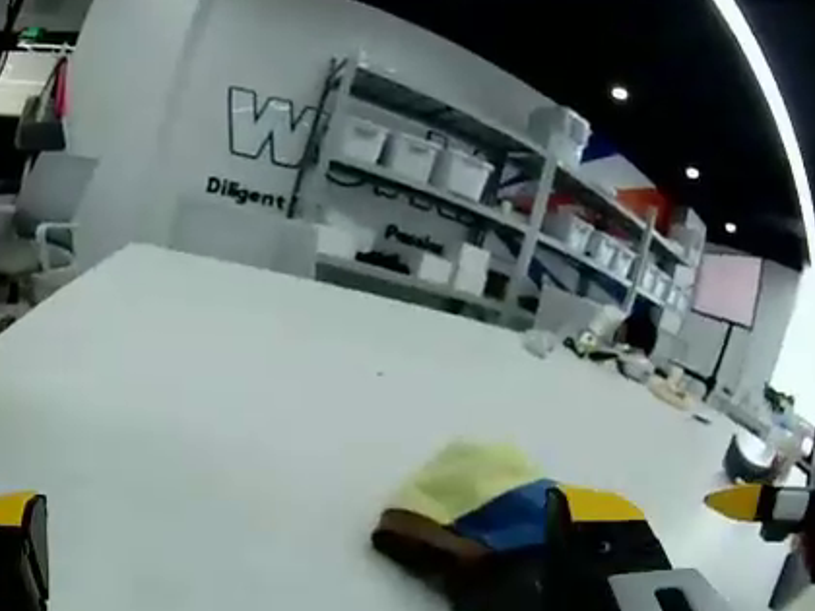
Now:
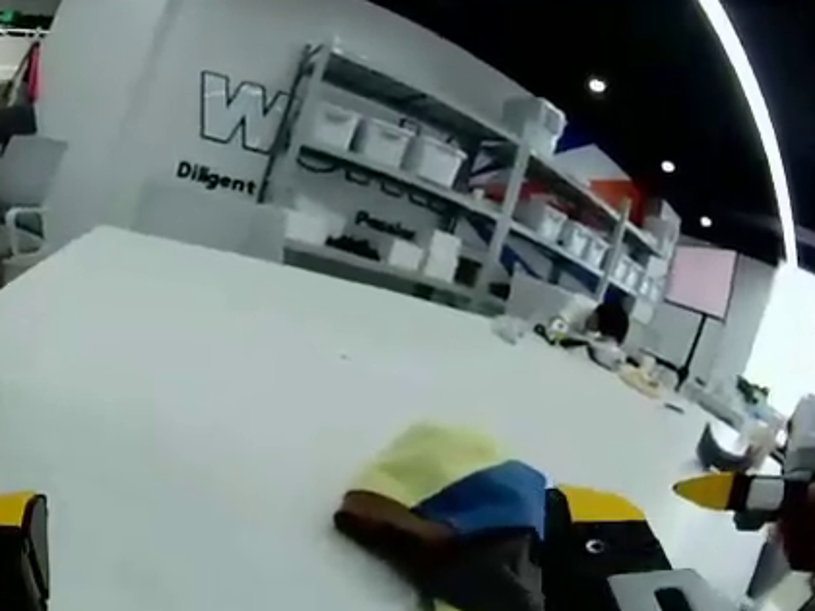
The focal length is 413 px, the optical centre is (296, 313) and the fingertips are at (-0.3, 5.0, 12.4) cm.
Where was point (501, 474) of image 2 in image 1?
[533, 491]
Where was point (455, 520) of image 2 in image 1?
[489, 538]
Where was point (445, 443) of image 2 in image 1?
[480, 461]
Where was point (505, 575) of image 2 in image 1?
[535, 589]
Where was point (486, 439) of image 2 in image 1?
[518, 456]
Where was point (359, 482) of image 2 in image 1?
[396, 500]
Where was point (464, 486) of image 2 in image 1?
[497, 504]
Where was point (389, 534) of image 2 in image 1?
[426, 552]
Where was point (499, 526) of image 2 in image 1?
[532, 544]
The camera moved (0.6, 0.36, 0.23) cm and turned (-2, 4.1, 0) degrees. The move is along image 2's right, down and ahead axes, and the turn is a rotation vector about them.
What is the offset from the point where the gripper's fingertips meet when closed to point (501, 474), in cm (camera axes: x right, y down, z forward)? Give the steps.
In image 1: (533, 491)
Lens distortion: too large to triangulate
Depth by eye ≈ 23.8 cm
Right of the camera ≈ 13.9 cm
Down from the camera ≈ 10.8 cm
Offset = (right, down, depth) − fingertips = (13.9, 10.8, 23.8) − (-0.3, 5.0, 12.4) = (14.2, 5.8, 11.4) cm
Would the fingertips close on that exact spot? no
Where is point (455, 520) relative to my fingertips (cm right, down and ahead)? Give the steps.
In image 1: (489, 538)
Lens distortion: too large to triangulate
Depth by eye ≈ 21.6 cm
Right of the camera ≈ 9.7 cm
Down from the camera ≈ 12.7 cm
Offset = (right, down, depth) − fingertips = (9.7, 12.7, 21.6) − (-0.3, 5.0, 12.4) = (10.0, 7.7, 9.2) cm
Would the fingertips close on that exact spot? no
